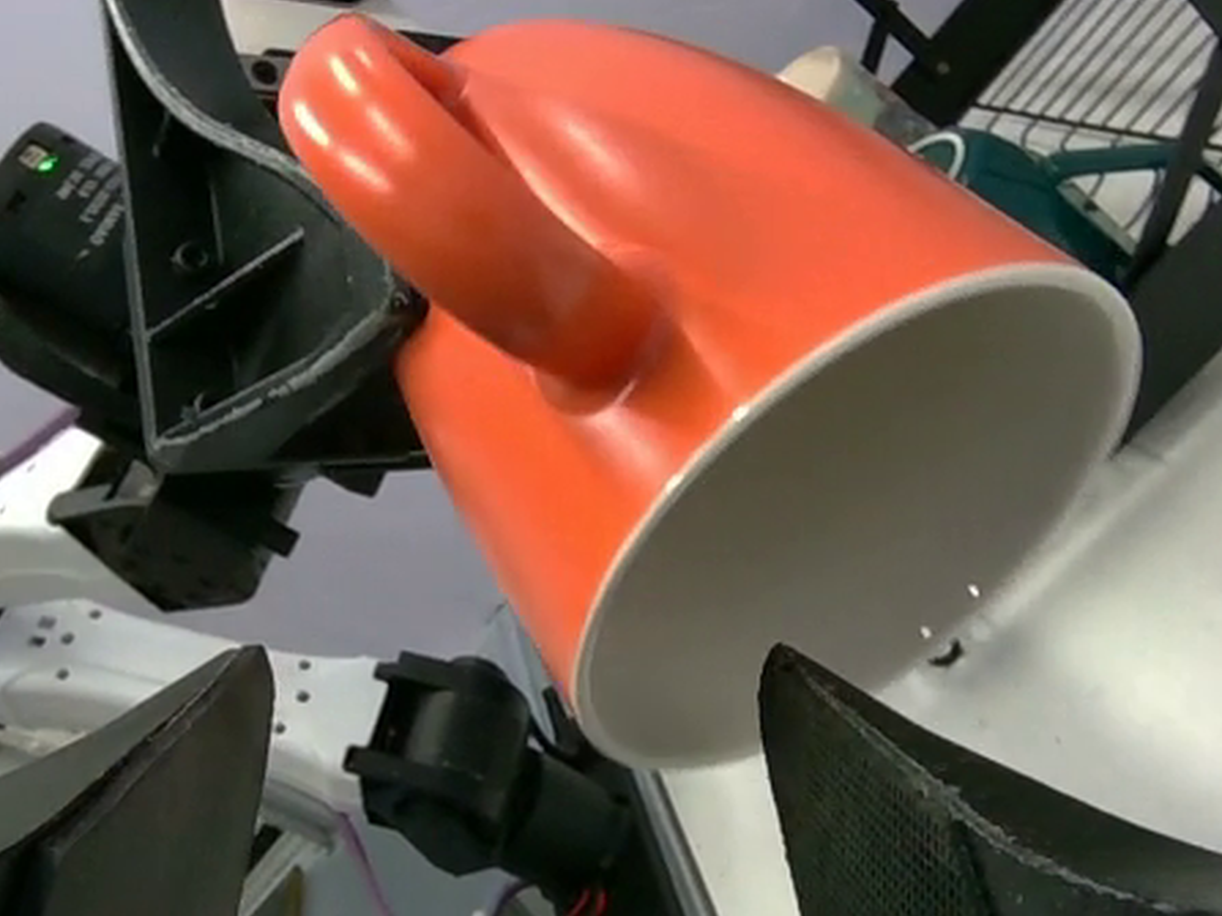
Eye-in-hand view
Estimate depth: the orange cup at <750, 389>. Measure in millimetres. 103 millimetres
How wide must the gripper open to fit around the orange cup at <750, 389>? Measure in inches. 2.9 inches
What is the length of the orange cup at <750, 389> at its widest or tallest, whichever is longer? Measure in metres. 0.103 metres
